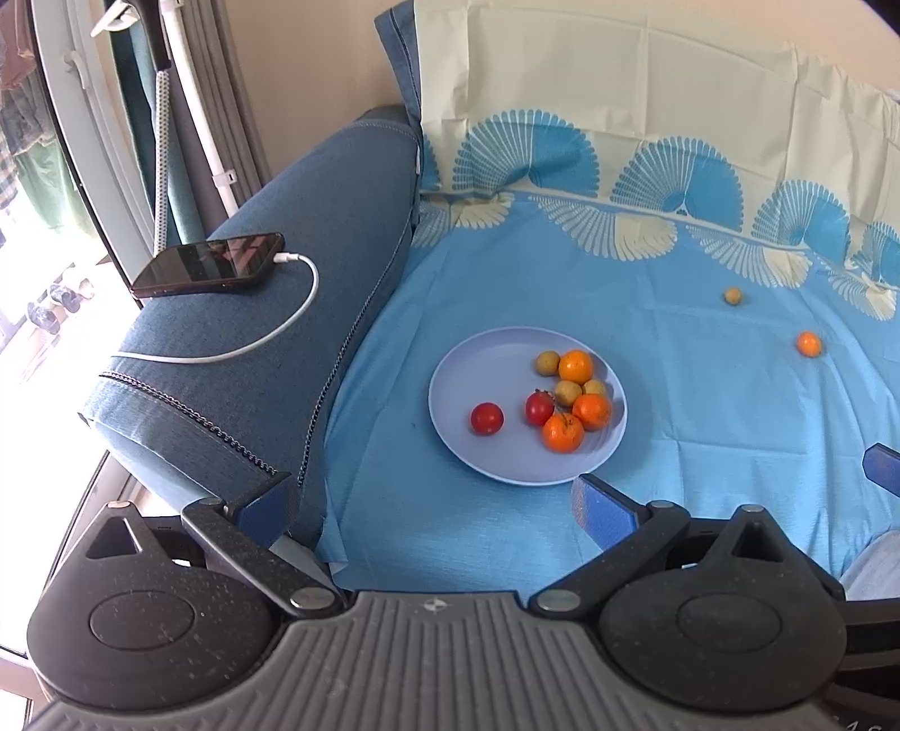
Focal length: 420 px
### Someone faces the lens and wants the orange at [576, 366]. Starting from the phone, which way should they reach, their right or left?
Left.

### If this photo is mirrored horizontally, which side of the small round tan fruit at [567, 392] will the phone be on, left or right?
Right.

